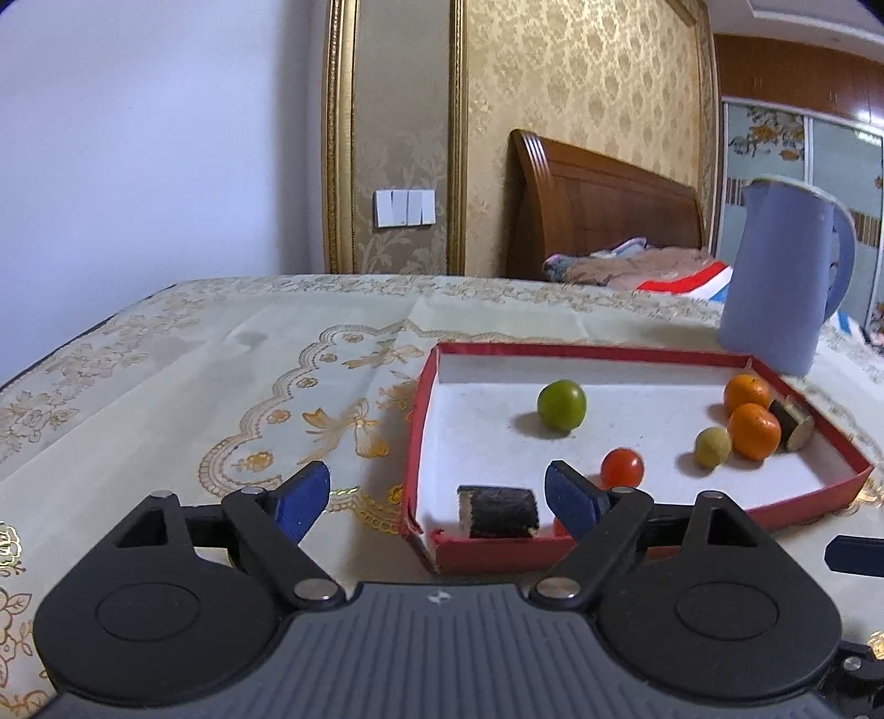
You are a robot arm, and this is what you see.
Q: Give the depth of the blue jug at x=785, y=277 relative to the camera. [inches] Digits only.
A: 13.6
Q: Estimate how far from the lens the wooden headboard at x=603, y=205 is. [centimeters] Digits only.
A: 139.5
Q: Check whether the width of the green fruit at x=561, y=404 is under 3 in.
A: Yes.
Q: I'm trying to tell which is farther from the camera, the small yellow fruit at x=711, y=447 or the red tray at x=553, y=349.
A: red tray
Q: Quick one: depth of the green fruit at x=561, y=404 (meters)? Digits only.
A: 0.264
